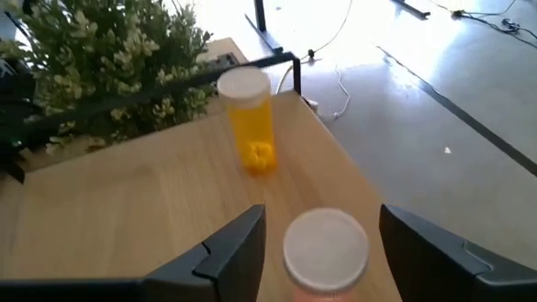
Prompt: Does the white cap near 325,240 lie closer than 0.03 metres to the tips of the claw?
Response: Yes.

